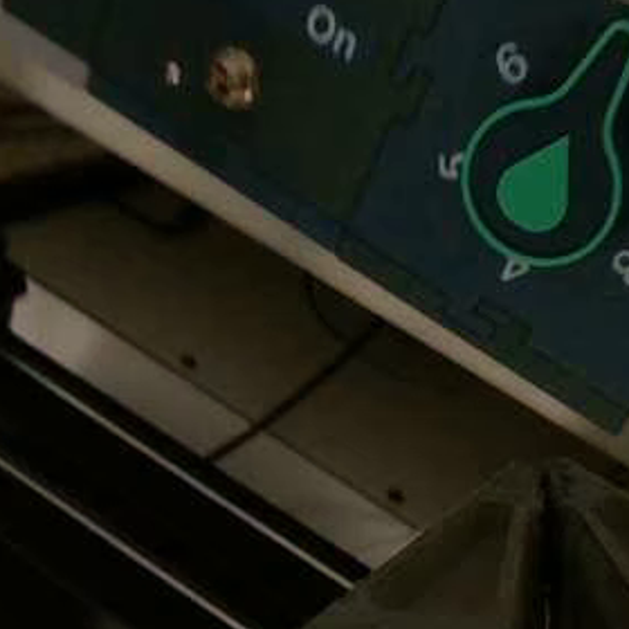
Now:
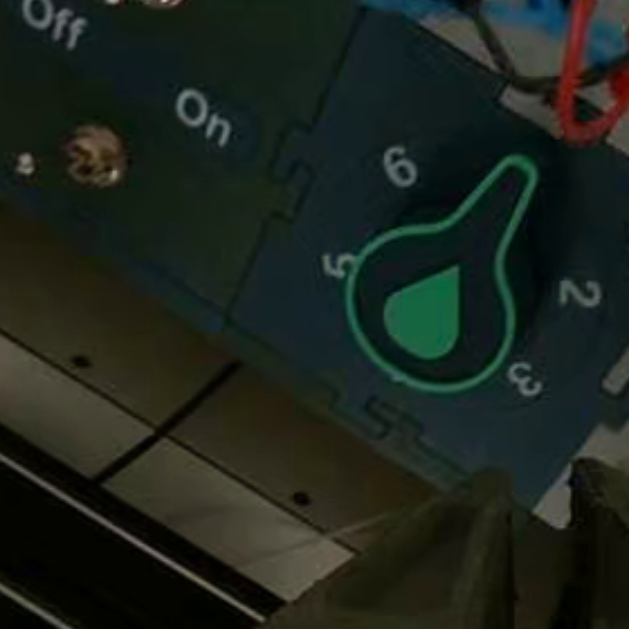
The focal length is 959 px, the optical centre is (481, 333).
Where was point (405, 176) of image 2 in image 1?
[516, 72]
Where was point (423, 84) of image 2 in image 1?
out of view
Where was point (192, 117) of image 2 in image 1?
[321, 34]
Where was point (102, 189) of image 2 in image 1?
[236, 110]
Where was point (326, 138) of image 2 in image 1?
[444, 41]
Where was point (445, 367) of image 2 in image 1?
[554, 240]
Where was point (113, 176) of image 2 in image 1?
[247, 96]
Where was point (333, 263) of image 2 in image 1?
[447, 165]
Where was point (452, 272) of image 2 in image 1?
[562, 143]
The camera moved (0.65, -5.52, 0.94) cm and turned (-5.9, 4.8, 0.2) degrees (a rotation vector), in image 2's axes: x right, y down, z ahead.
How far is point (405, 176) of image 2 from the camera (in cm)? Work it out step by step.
Same point in image 1: (516, 72)
Lens distortion: small
Without the rotation = (516, 72) rotated by (5.9, -4.8, -0.2) degrees = (434, -38)
Parallax in y = -38 - 176 = -214 px
Pixels from centre = -38 - 333 = -371 px
Depth = (focal length * move down - pixels from centre * move ahead) / parallax = (959 * (-5.52) - (-371) * 0.94) / (-214) = (-5293.68 - (-348.74)) / (-214) = -4944.94 / (-214) = 23.1 cm
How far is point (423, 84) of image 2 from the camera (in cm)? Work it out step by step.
Same point in image 1: out of view, so can't triangulate
Depth by eye ~ 21.9 cm
